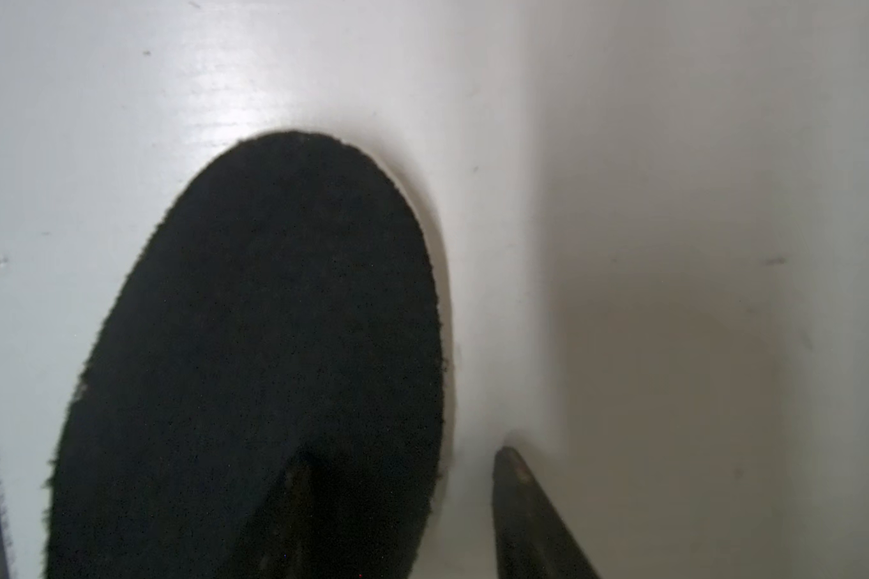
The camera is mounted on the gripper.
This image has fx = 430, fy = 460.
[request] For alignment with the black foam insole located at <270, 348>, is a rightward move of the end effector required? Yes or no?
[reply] no
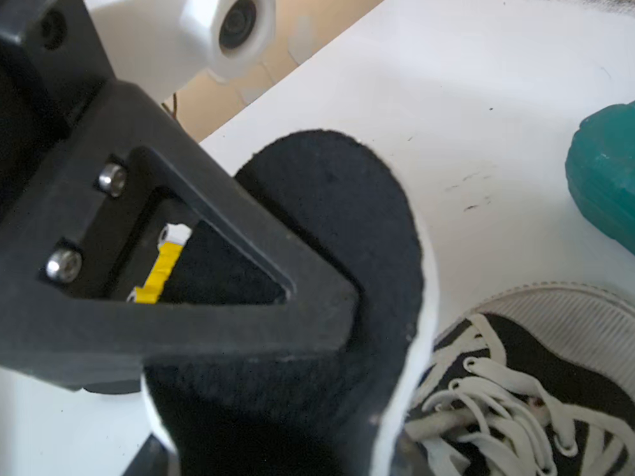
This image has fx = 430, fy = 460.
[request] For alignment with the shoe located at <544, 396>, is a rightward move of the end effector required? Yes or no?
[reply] yes
